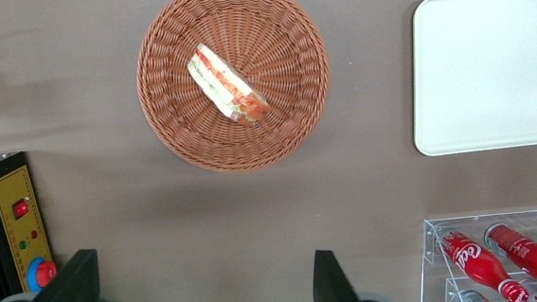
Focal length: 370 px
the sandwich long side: 0.14 m
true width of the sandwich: 0.05 m
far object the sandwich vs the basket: the basket
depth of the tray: 0.62 m
